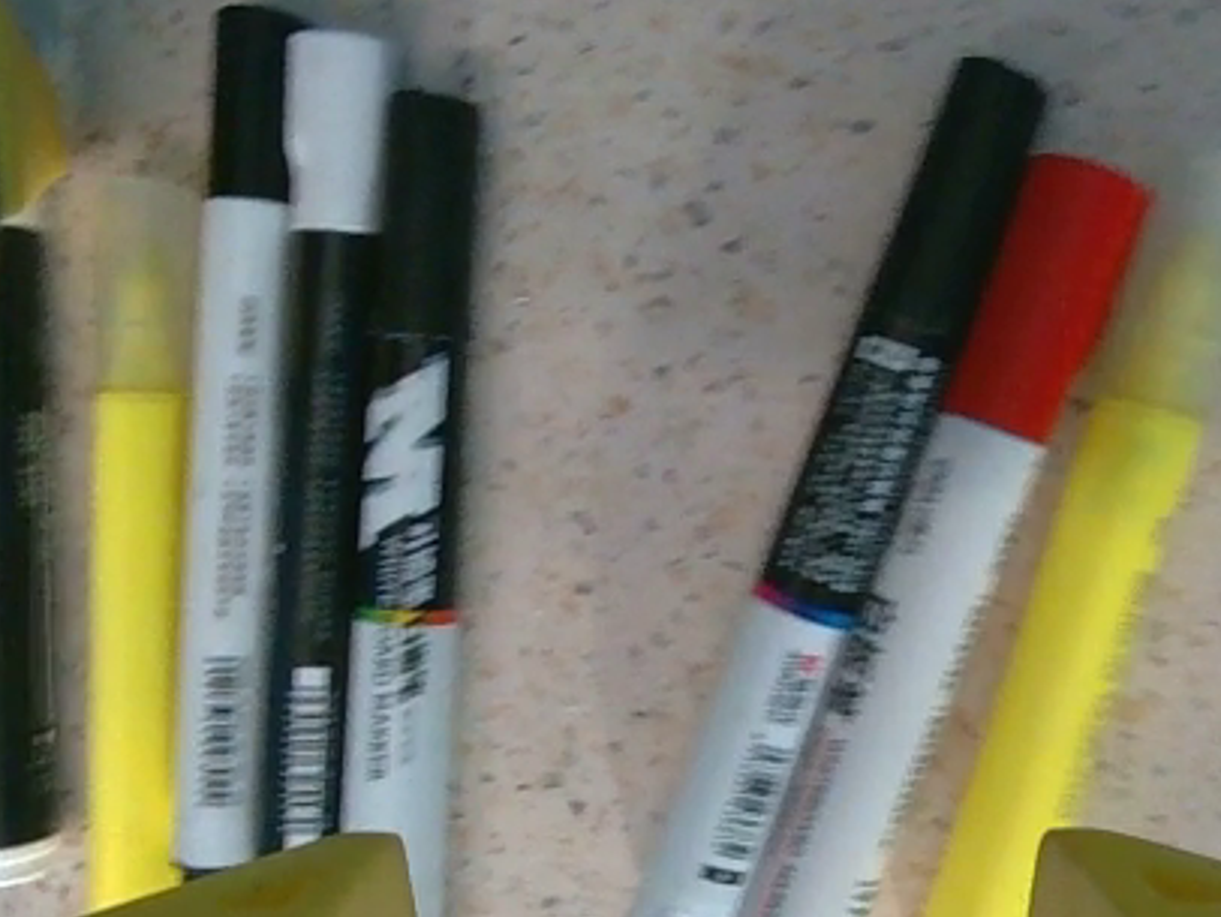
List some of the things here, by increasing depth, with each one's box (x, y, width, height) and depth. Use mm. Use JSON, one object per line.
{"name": "black marker white cap", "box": [286, 30, 111, 205], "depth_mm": 182}
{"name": "black capped marker", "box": [174, 6, 130, 869], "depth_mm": 187}
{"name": "yellow highlighter", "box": [84, 177, 111, 734], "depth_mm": 198}

